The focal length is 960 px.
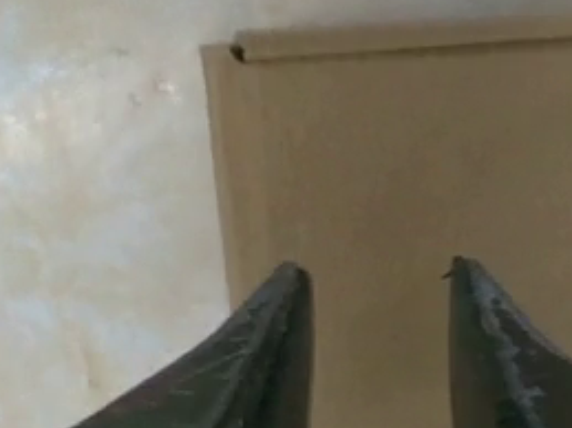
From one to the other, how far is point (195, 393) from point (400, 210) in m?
0.098

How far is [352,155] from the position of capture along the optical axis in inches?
7.27

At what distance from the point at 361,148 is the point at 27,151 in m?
0.093

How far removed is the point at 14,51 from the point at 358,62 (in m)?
0.094

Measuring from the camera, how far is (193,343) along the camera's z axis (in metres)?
0.245

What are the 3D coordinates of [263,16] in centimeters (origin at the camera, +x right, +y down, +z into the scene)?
(-0.5, -4.8, 23.1)

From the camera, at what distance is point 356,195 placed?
18.6cm

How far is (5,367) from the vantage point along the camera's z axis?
0.810ft

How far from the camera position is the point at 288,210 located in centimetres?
18.6

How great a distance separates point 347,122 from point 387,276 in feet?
0.103

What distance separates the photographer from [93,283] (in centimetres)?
24.3

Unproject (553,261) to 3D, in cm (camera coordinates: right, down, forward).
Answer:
(5.4, 1.0, 18.7)

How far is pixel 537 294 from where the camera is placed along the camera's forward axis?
0.188 m

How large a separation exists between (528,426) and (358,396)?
111mm

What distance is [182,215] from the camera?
0.786 feet

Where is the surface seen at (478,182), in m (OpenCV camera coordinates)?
(0.038, -0.006, 0.185)

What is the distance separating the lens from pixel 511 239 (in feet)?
0.612
